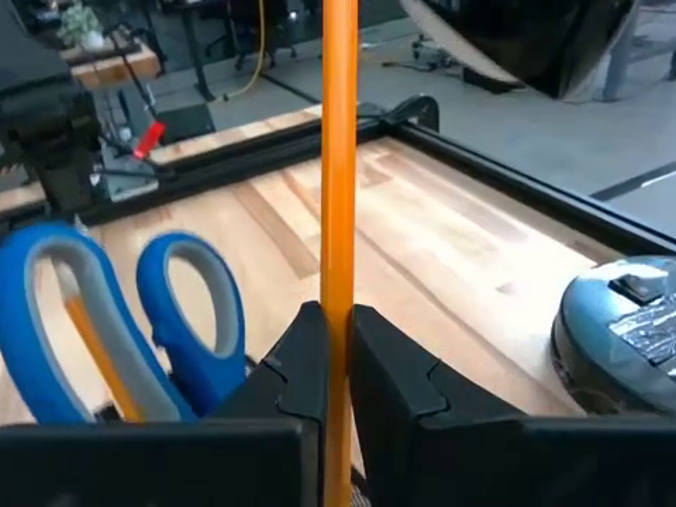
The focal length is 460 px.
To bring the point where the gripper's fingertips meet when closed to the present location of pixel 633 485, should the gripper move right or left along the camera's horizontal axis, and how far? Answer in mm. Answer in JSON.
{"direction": "right", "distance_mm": 22}

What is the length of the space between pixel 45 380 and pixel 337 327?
0.063 metres

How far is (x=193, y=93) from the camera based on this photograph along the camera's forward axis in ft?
12.243

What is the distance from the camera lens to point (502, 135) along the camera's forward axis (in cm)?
263.2

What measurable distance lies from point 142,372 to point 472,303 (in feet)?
0.794

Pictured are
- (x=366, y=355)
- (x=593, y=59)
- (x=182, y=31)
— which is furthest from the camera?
(x=182, y=31)

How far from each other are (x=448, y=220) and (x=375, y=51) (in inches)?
173.24

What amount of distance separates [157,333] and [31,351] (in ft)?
0.119

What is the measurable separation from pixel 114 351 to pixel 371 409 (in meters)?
0.070

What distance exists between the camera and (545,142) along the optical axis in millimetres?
2487

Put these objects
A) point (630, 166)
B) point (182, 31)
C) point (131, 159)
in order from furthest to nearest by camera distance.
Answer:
point (182, 31), point (630, 166), point (131, 159)

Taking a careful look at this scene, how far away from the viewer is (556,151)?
94.27 inches

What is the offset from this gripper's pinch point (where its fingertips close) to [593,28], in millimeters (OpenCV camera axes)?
(104, -110, 86)

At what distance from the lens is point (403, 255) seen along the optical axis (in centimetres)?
36.4

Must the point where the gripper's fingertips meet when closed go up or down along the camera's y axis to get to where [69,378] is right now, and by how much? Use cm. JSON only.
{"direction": "down", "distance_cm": 6.4}

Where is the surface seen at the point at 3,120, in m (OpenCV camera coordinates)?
(-0.290, -0.116, 0.372)

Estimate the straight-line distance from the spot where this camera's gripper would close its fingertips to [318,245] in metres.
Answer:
0.279

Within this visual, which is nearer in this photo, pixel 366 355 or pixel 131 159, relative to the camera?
pixel 366 355

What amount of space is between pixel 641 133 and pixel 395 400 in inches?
115.55

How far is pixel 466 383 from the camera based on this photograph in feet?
0.234

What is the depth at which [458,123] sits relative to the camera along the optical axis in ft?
9.313

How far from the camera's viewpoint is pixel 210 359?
131 mm

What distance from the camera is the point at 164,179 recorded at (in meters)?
0.483

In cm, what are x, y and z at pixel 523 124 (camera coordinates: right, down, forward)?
(106.9, -74.8, 273.5)

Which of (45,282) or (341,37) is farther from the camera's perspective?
(45,282)

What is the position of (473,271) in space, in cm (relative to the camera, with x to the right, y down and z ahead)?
(9.7, 1.3, 33.9)

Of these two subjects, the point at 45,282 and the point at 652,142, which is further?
the point at 652,142
